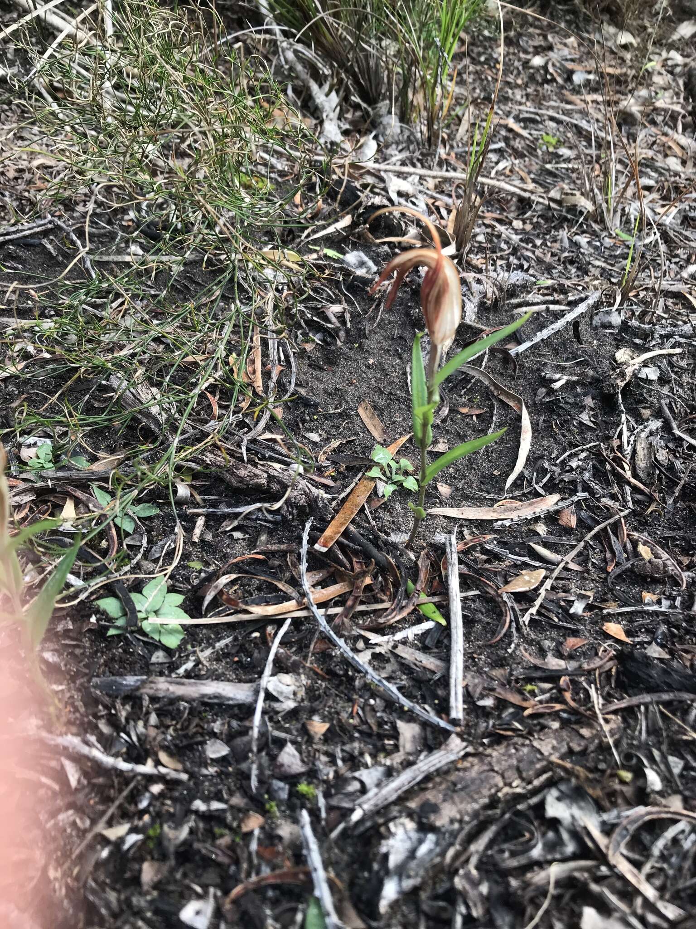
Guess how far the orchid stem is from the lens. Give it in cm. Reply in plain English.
Maybe 45.5 cm.
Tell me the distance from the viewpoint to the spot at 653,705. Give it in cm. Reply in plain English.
43.5 cm, roughly.
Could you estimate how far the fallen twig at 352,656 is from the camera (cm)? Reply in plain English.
Around 44.6 cm.
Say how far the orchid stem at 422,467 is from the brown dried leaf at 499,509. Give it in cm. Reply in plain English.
Best guess: 9.6 cm.
